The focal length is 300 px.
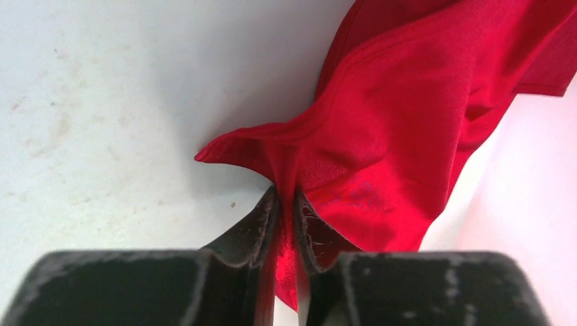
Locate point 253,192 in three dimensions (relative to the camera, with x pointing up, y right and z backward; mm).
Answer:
(-15, -17, -147)

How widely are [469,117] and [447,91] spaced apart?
0.101 metres

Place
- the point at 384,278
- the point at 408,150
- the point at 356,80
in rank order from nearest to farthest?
the point at 384,278 < the point at 356,80 < the point at 408,150

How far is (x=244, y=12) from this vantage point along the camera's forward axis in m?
0.104

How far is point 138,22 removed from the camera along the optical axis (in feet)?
0.284

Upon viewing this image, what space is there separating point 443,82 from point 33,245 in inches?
7.88

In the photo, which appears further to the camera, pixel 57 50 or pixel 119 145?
pixel 119 145

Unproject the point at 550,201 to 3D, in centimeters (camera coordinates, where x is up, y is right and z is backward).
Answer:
(-4.7, 31.5, -35.8)

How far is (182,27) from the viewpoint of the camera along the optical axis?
0.094 metres

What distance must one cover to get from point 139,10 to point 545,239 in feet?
1.621

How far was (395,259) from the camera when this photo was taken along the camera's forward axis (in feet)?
0.111

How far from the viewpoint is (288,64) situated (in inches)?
4.95

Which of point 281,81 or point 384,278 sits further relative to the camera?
point 281,81

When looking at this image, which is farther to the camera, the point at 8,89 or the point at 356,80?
the point at 356,80

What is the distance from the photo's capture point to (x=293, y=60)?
0.415 feet

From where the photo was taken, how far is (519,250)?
0.413 metres

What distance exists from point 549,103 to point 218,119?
372 mm

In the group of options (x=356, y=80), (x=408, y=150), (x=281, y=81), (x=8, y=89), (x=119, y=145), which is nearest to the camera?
(x=8, y=89)

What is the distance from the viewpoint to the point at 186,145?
113mm

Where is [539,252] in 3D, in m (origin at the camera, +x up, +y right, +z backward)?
(-0.118, 0.331, -0.392)

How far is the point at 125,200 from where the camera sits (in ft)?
0.355

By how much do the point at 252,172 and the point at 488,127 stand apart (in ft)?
0.818

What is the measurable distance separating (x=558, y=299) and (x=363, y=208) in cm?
38.7
